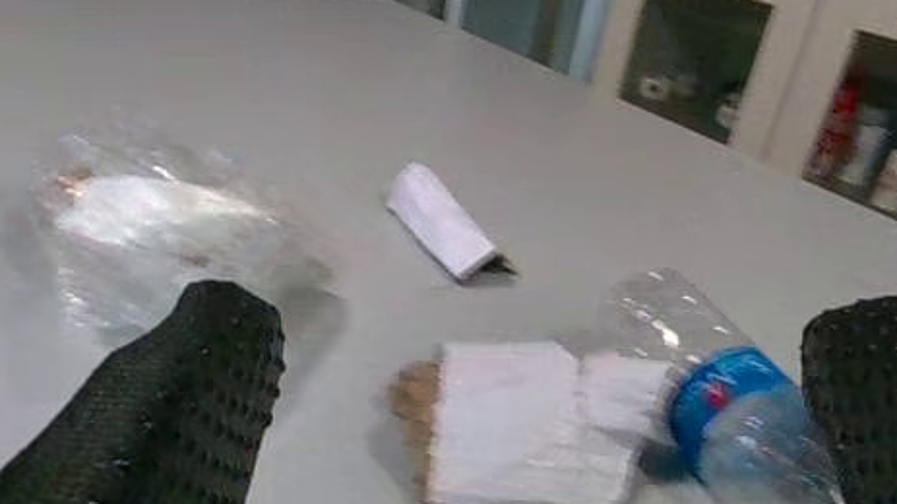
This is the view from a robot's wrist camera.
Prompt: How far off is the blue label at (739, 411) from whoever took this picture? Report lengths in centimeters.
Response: ~26.1 cm

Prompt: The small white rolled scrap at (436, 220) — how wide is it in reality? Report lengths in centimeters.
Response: ~3.1 cm

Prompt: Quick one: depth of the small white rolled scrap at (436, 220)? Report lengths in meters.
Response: ~0.425 m

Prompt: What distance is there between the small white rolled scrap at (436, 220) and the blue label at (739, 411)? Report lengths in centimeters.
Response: ~21.1 cm

